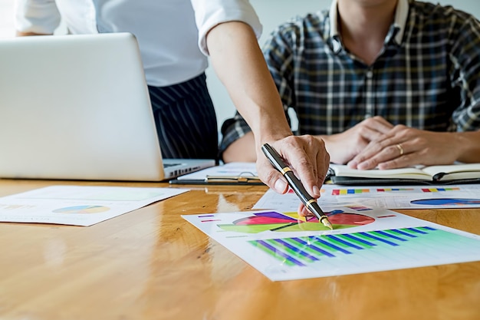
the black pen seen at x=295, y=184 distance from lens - 0.890 meters
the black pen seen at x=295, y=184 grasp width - 0.012 meters
